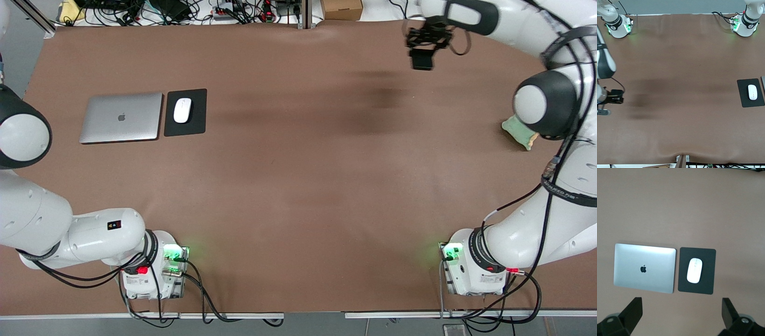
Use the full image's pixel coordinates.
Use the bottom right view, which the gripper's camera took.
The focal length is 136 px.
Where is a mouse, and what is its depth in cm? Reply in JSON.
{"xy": [694, 270], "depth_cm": 60.7}
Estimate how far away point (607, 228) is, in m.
0.663
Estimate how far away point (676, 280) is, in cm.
63.6
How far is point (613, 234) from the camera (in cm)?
66.1
